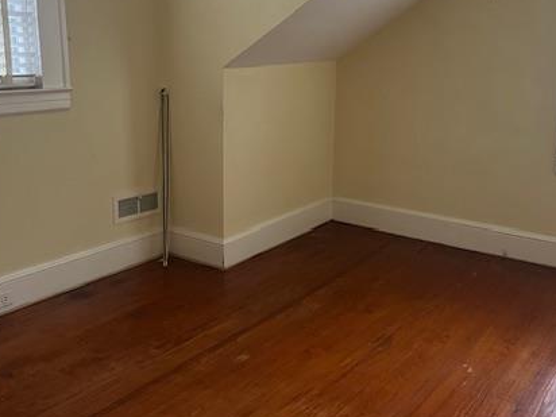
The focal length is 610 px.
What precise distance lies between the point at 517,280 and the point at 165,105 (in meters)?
2.14

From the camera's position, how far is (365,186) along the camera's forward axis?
4.11 m

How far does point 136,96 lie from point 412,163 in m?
1.73

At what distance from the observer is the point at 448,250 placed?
12.2ft

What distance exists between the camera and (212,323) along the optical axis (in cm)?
282

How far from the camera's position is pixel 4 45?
268cm

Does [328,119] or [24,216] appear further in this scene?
[328,119]

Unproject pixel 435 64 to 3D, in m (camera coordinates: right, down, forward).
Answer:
(0.95, -0.87, 3.61)

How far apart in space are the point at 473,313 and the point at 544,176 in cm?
102

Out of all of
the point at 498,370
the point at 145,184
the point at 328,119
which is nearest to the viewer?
the point at 498,370

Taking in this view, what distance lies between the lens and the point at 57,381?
239cm

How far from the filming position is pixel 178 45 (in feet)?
10.7

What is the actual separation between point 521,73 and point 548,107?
24 cm

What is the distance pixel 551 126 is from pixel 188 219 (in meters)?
2.10

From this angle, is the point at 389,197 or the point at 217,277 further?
the point at 389,197

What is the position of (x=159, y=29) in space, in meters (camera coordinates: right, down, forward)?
(-0.63, -0.97, 3.31)

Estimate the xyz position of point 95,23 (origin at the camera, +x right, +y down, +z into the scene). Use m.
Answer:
(-0.89, -0.90, 3.01)

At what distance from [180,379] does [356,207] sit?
82.6 inches

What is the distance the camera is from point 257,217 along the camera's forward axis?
3.63m

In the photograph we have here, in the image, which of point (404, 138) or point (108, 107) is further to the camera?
point (404, 138)

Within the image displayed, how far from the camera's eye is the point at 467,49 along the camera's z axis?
136 inches

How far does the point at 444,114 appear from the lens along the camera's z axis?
3.65m

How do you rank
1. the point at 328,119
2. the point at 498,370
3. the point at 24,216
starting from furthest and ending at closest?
the point at 328,119 > the point at 24,216 > the point at 498,370
